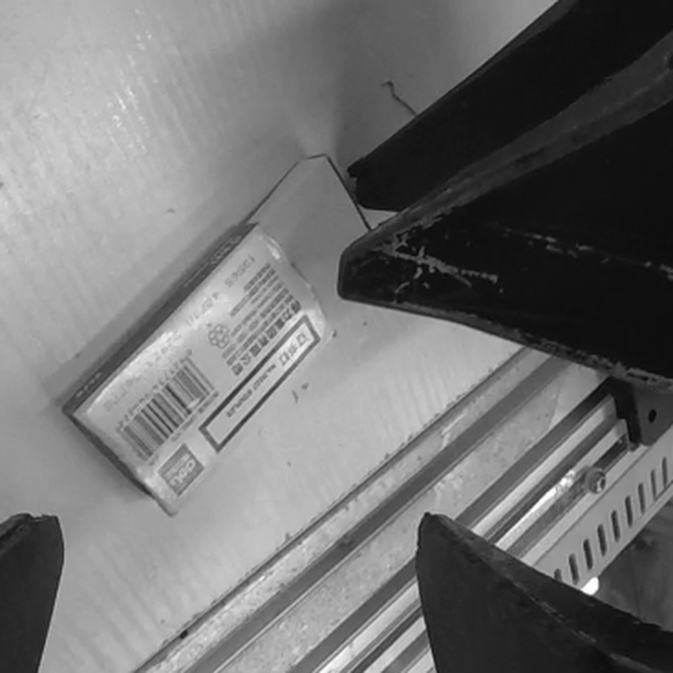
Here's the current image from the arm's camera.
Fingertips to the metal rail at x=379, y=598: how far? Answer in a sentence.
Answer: Measured at the fingertips, my distance to the metal rail at x=379, y=598 is 12.6 centimetres.
